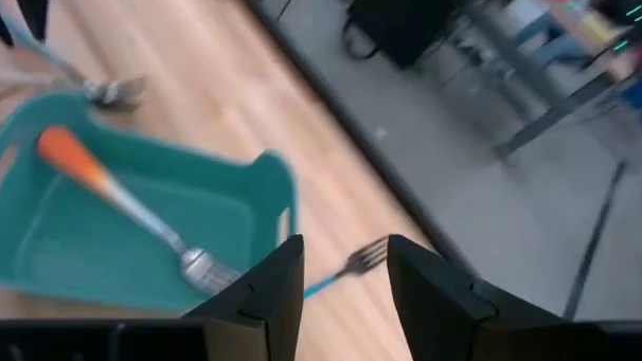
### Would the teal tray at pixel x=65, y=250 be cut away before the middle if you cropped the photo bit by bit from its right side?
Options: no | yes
no

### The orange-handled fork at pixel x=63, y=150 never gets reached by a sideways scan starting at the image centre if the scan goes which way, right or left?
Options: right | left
right

